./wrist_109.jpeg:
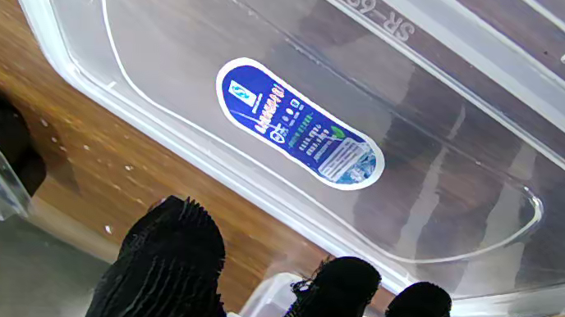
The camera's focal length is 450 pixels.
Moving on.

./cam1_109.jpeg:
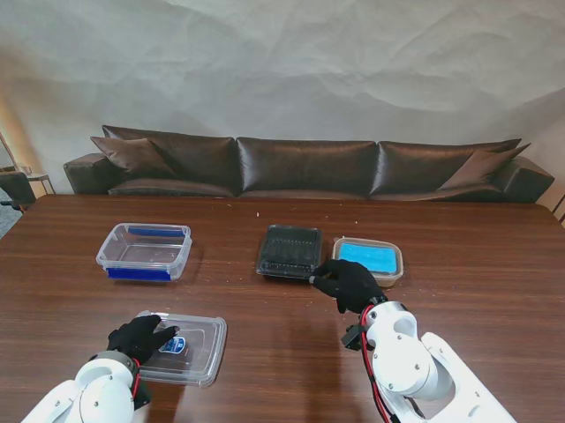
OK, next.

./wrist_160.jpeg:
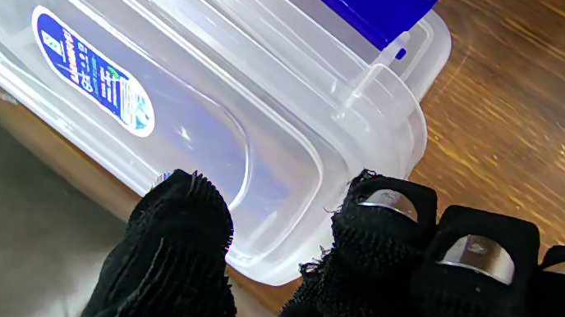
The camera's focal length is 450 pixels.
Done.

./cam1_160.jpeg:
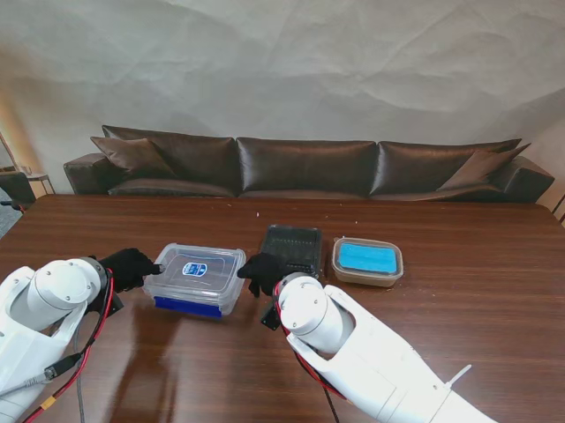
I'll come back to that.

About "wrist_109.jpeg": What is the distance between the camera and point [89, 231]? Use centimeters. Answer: 57.7 centimeters or so.
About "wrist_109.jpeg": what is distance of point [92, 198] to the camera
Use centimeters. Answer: Close to 42.3 centimeters.
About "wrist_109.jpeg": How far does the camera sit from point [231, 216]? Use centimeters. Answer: Roughly 23.6 centimeters.
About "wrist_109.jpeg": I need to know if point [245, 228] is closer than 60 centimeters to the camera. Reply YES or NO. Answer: YES
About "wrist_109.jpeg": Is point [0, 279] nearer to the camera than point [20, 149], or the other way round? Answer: Going with point [20, 149].
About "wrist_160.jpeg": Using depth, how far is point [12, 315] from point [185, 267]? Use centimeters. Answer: It comes to 42.4 centimeters.
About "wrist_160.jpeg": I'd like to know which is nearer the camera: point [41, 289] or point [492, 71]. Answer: Point [492, 71], by the look of it.
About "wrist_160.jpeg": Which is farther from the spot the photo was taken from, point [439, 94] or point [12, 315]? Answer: Point [12, 315], by depth.
